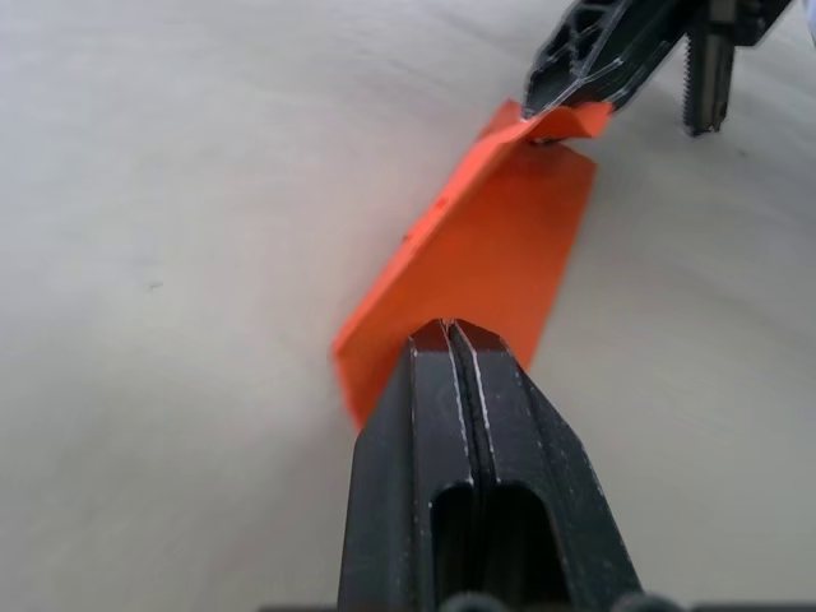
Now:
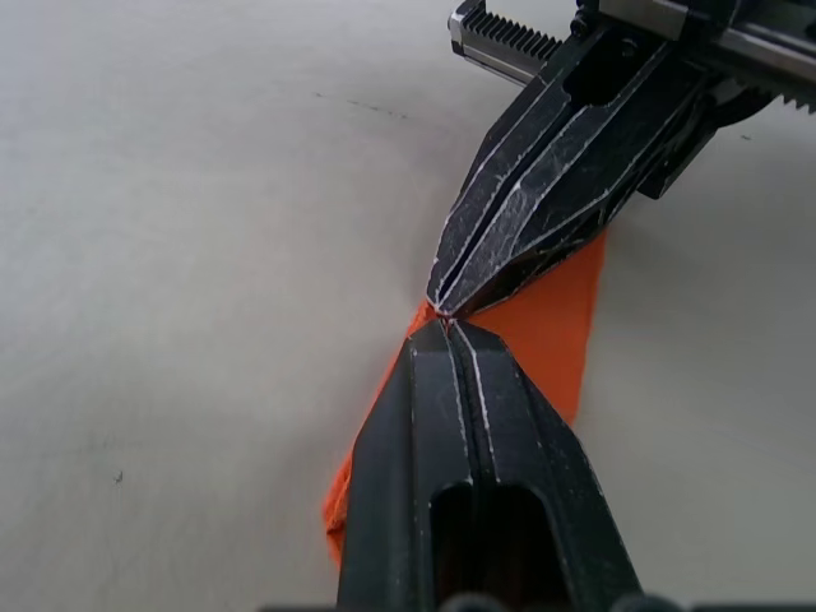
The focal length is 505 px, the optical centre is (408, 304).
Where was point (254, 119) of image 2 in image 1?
[308, 61]
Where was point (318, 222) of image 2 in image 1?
[349, 143]
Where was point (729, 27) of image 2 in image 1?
out of view
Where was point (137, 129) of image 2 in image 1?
[207, 54]
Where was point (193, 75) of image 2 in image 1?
[261, 22]
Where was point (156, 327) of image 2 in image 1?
[201, 195]
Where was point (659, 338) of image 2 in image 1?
[634, 276]
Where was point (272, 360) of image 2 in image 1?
[292, 233]
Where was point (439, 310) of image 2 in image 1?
moved
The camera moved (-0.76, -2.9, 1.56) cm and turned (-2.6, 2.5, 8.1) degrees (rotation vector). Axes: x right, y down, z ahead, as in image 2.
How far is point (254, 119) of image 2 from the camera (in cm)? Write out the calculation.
In image 1: (308, 61)
Lens distortion: small
Without the rotation = (308, 61) rotated by (2.6, -2.5, -8.1) degrees = (246, 48)
Shift in y = 48 - 119 = -71 px
Pixels from centre = 48 - 304 = -256 px
Depth = (focal length · move down - pixels from centre · move ahead) / shift = (505 · (-2.9) - (-256) · 1.56) / (-71) = (-1464.5 - (-399.36)) / (-71) = -1065.14 / (-71) = 15.0 cm
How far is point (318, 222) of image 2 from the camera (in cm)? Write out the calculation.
In image 1: (349, 143)
Lens distortion: small
Without the rotation = (349, 143) rotated by (2.6, -2.5, -8.1) degrees = (301, 128)
Shift in y = 128 - 222 = -94 px
Pixels from centre = 128 - 304 = -176 px
Depth = (focal length · move down - pixels from centre · move ahead) / shift = (505 · (-2.9) - (-176) · 1.56) / (-94) = (-1464.5 - (-274.56)) / (-94) = -1189.94 / (-94) = 12.7 cm
